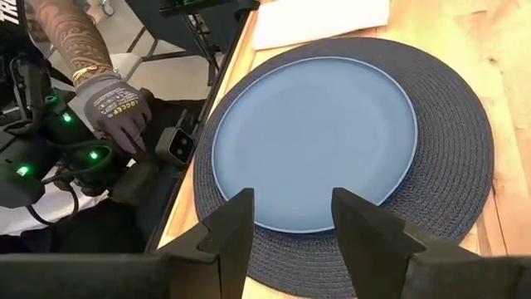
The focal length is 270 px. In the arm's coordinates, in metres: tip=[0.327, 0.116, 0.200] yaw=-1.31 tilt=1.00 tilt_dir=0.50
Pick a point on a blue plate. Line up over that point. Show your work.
Blue plate: pixel (316, 133)
Where the gripper would land: (348, 278)
Error right in the picture: about -0.012 m
Error up in the picture: about 0.180 m
Picture right, in the arm's axes = (cos(yaw), sin(yaw)) = (cos(-1.31), sin(-1.31)) = (0.258, -0.966)
Picture up, in the arm's axes = (-sin(yaw), cos(yaw)) = (0.966, 0.258)
Move = error right * picture right + error up * picture up = -0.012 * (0.258, -0.966) + 0.180 * (0.966, 0.258) = (0.171, 0.058) m
New position = tip + move = (0.327, 0.116) + (0.171, 0.058) = (0.498, 0.174) m
Distance to move = sqrt(0.171^2 + 0.058^2) = 0.181 m
Already lined up (within 0.02 m)? 0.181 >= 0.02, so no
